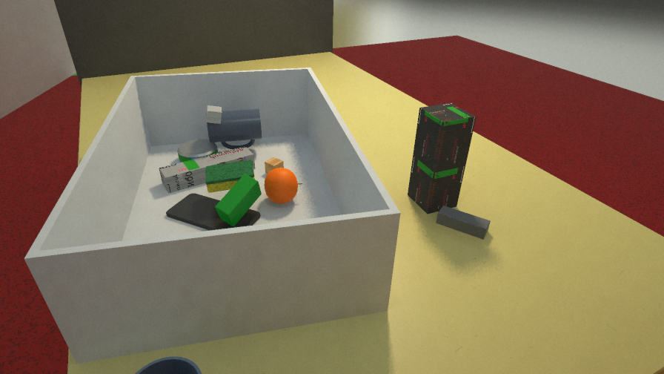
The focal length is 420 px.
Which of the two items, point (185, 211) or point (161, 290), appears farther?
point (185, 211)

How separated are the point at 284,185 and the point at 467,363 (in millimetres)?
416

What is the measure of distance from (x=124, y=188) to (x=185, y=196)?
0.369ft

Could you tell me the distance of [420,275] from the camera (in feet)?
2.120

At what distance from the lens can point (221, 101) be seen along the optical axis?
0.973 m

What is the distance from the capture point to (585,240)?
2.382 ft

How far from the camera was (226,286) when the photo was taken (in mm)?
495

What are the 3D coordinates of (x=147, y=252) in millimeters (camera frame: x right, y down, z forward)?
(-197, 70, 445)

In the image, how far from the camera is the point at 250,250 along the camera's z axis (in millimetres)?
474

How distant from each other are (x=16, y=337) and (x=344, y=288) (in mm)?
1705

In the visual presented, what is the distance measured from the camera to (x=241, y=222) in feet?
2.408

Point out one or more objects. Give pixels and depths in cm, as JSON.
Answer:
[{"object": "can", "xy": [196, 149], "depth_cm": 90.7}, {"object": "box", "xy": [439, 156], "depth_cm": 72.0}, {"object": "sponge", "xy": [227, 174], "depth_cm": 75.6}, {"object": "block", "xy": [213, 114], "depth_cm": 86.3}]

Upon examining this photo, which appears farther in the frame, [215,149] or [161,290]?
[215,149]

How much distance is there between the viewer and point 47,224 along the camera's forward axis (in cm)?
46.4

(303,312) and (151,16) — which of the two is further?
(151,16)

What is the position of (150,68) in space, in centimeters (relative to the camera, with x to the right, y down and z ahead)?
(-65.2, -42.3, 148.9)

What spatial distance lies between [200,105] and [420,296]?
66.4 cm

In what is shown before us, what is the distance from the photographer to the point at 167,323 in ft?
1.660
